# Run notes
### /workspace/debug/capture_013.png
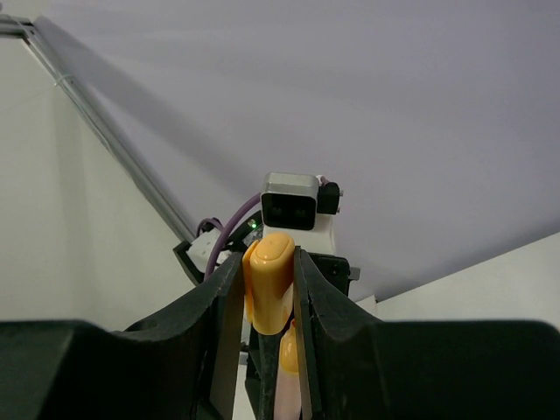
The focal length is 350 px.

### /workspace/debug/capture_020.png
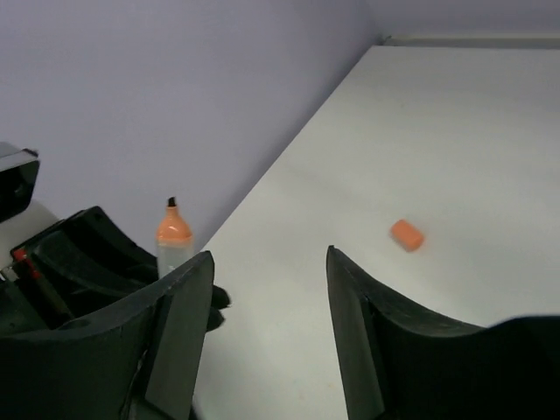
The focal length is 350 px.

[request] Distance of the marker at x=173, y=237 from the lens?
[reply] 21.7 centimeters
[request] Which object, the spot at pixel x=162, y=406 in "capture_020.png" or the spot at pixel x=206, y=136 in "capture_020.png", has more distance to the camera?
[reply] The spot at pixel x=206, y=136 in "capture_020.png"
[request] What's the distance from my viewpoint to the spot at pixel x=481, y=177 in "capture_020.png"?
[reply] 42.4 centimeters
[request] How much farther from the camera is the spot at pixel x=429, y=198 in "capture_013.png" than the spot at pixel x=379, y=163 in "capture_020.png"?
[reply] 14.8 centimeters
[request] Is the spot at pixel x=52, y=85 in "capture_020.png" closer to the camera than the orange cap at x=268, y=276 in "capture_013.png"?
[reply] No
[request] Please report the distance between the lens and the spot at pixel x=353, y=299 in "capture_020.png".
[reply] 9.4 centimeters
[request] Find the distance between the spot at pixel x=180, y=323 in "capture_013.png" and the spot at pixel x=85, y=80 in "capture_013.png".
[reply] 84.3 centimeters
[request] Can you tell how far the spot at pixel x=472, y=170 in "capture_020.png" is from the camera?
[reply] 43.6 centimeters
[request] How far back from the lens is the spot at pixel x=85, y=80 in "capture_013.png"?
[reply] 74.5 centimeters
